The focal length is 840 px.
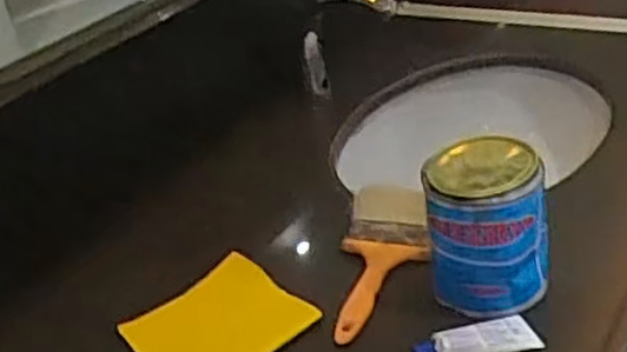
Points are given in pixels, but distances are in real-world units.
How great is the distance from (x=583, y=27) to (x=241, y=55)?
542 mm

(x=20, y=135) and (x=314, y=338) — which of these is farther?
(x=20, y=135)

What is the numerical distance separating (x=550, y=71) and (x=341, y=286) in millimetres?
503

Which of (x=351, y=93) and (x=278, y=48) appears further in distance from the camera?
(x=351, y=93)

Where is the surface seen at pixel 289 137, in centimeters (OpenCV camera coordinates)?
(-3.8, -6.2, 132.9)

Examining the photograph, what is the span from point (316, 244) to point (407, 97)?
34.2 centimetres

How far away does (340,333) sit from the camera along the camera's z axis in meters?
0.76

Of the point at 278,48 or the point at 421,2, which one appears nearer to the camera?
the point at 278,48

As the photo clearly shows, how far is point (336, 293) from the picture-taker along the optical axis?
4.716 ft

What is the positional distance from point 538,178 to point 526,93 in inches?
22.29

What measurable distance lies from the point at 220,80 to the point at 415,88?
296 mm

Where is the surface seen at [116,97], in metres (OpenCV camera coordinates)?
(-0.289, -0.116, 1.247)

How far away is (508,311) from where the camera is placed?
29.50 inches

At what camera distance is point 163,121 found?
128.6cm

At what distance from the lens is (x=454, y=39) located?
1.41m

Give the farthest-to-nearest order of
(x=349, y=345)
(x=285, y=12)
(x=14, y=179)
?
(x=285, y=12) > (x=14, y=179) > (x=349, y=345)

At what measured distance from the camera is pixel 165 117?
128.5cm

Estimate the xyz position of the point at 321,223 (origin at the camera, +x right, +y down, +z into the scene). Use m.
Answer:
(0.013, 0.078, 1.396)

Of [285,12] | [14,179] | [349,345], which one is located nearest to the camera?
[349,345]

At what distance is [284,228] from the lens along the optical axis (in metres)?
1.38

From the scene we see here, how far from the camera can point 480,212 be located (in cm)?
69.4

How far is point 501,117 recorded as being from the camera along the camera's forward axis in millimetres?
1229

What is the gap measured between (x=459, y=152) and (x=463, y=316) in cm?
14.9
